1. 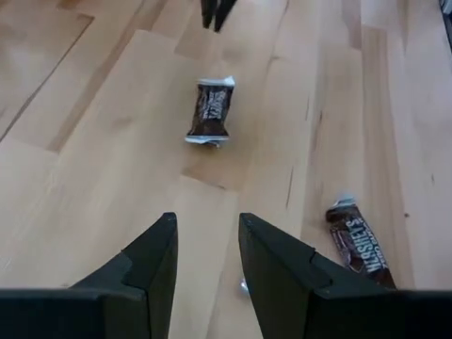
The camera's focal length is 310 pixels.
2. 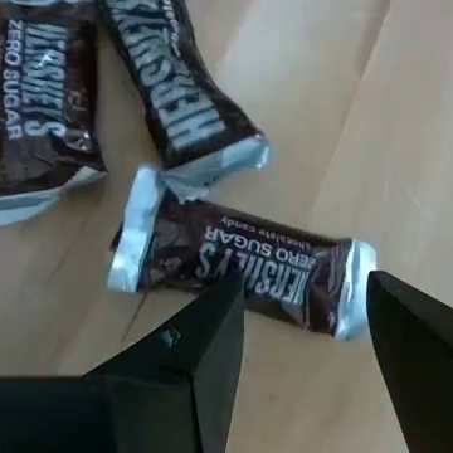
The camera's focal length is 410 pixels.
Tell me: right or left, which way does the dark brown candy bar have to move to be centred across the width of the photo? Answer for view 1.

left

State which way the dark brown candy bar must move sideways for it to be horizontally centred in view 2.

right

